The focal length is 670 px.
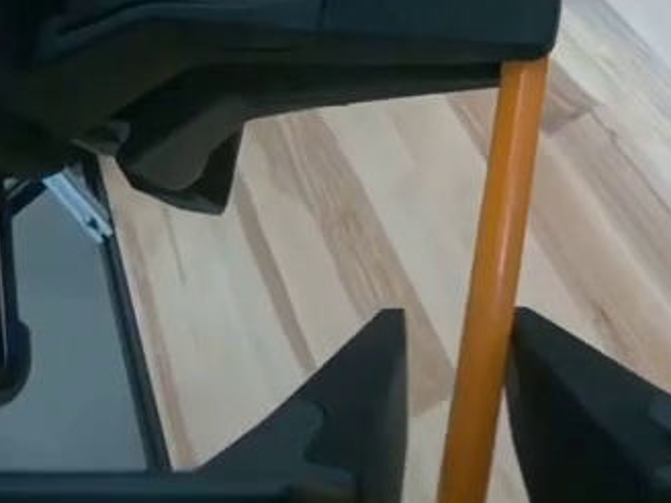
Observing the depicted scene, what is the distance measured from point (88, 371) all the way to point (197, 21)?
56.2cm

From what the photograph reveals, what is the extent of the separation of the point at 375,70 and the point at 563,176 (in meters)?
0.343

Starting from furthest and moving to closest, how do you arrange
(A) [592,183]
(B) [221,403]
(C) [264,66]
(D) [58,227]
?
(D) [58,227], (B) [221,403], (A) [592,183], (C) [264,66]

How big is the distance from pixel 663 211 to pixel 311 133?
0.280 metres

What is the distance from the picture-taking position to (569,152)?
1.385ft

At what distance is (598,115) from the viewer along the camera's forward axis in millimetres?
418

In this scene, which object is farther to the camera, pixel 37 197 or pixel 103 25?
pixel 37 197

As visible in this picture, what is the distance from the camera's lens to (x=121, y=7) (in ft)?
0.291

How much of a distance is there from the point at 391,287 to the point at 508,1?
0.373 metres

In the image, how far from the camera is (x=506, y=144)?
9.6 cm

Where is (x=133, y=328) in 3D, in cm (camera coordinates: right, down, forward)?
(-16.9, 6.4, 58.3)

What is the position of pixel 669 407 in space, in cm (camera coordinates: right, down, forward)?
(3.6, 1.7, 6.8)

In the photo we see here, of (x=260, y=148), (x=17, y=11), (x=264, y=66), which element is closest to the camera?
(x=17, y=11)

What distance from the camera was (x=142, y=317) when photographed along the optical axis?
1.906ft

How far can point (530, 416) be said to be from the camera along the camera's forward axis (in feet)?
0.293

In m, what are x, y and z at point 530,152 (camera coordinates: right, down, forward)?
(0.029, -0.015, 0.096)

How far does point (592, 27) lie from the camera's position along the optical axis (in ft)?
1.439

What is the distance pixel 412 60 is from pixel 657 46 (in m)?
0.384

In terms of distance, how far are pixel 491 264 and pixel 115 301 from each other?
556mm

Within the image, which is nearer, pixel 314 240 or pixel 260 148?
pixel 314 240

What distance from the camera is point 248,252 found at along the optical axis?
54.1 centimetres

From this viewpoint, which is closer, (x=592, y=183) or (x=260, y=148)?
(x=592, y=183)

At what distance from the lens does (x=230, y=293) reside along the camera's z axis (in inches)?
21.21
